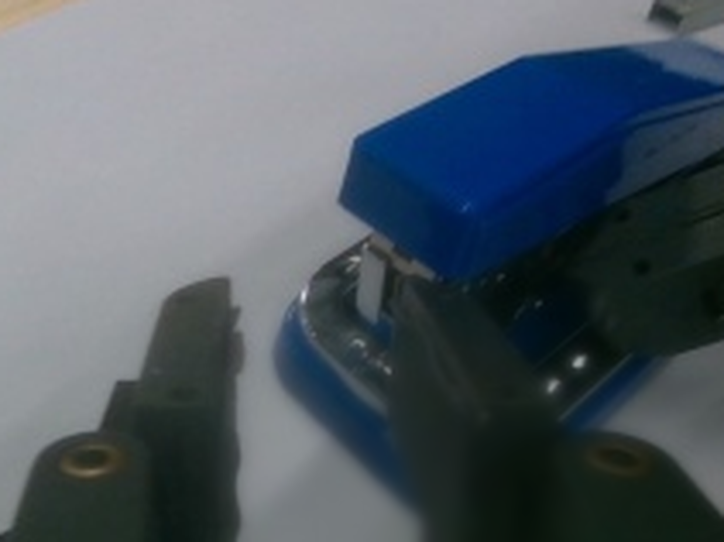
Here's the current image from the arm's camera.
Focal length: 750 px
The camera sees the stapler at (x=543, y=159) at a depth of 0.113 meters.
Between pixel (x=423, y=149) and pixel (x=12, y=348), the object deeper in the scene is pixel (x=12, y=348).
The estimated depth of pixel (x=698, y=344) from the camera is 0.127 meters.
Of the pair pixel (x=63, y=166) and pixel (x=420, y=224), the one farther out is pixel (x=63, y=166).
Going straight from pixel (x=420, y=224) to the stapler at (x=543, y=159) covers 0.021 meters.
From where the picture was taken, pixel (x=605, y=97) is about 0.127 meters away.
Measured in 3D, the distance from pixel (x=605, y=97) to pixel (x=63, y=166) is 0.136 meters.
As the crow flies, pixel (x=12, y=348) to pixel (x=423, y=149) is 0.099 meters.
